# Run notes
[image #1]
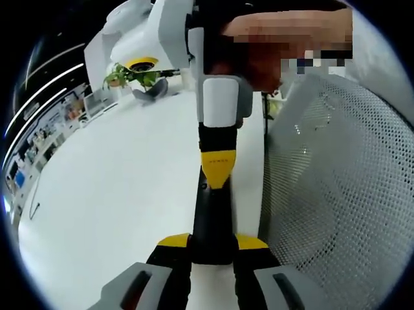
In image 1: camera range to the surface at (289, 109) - 0.18 meters
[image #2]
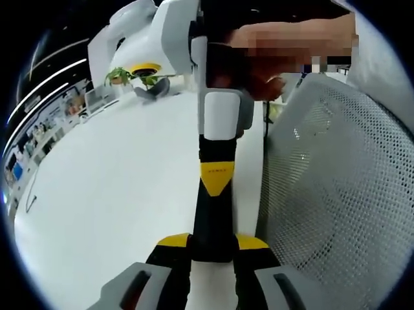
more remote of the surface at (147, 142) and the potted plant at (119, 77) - The potted plant at (119, 77)
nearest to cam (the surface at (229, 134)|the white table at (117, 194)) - The surface at (229, 134)
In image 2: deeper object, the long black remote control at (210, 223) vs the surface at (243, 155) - The surface at (243, 155)
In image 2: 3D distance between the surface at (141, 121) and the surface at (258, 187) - 0.37 meters
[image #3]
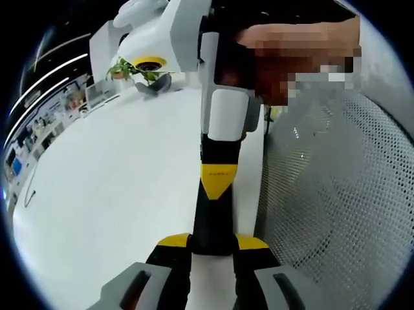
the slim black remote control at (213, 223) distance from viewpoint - 0.11 meters
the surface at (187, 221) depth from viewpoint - 0.14 meters
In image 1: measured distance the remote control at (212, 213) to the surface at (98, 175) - 0.26 meters
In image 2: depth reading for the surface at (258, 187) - 0.16 meters
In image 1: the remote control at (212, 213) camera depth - 0.12 meters
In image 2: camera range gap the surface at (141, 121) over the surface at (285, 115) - 0.15 meters
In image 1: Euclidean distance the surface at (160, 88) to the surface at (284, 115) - 0.57 meters
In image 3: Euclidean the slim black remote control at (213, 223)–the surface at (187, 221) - 0.04 meters
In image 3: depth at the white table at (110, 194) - 0.16 meters
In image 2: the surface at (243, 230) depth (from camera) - 0.13 meters
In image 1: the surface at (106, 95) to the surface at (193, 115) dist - 2.88 meters
